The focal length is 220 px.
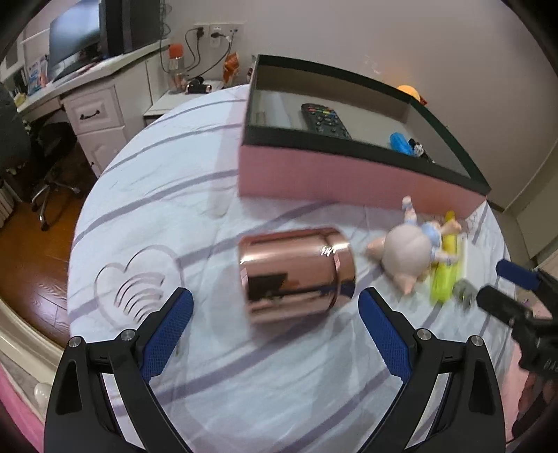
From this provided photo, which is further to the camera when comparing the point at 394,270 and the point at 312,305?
the point at 394,270

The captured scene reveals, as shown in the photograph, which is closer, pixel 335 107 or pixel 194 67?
pixel 335 107

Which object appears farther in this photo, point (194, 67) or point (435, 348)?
point (194, 67)

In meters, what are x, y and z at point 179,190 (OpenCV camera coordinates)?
(-0.071, -0.029, 0.149)

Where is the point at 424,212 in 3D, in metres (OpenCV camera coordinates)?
(0.154, -0.017, 0.180)

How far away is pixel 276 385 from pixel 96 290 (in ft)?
0.402

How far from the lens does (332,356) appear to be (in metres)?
0.103

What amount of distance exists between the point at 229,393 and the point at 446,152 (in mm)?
360

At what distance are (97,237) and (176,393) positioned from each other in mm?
117

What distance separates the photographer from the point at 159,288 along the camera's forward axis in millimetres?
109

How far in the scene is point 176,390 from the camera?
0.265 ft

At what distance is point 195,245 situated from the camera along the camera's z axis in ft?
0.421

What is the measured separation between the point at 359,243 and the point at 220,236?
9.8cm

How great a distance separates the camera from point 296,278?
89mm

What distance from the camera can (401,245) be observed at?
0.123 metres

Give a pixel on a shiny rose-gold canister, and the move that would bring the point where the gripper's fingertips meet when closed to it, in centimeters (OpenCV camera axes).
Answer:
(296, 275), offset (1.0, -1.5, -4.2)

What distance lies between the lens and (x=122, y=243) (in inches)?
4.67

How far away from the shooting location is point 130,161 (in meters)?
0.161
